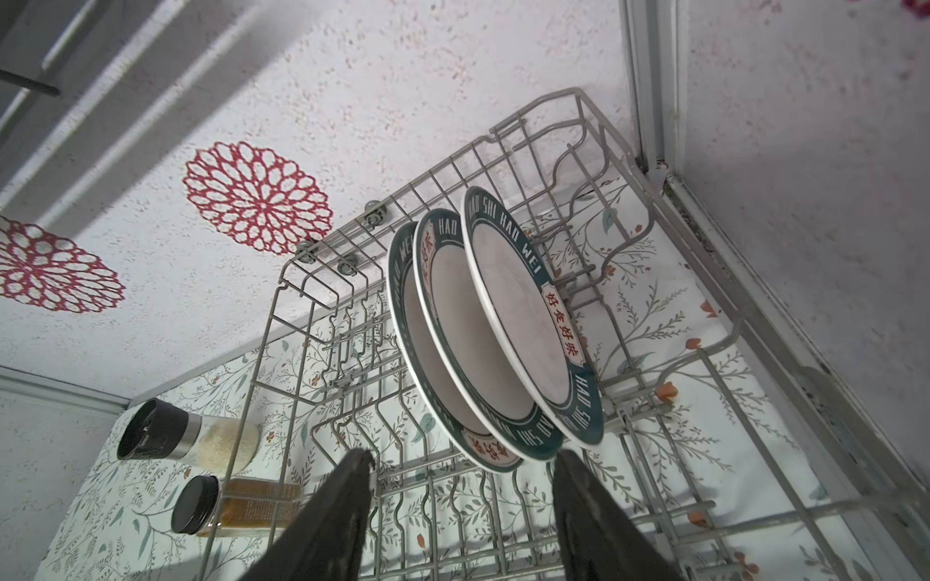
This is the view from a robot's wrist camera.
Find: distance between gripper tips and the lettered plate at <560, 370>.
5.7 inches.
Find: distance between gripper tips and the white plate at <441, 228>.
6.6 inches.
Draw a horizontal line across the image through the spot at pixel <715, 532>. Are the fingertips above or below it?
Above.
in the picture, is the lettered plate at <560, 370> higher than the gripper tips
Yes.
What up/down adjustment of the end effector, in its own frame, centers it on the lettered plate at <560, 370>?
2.5 inches down.
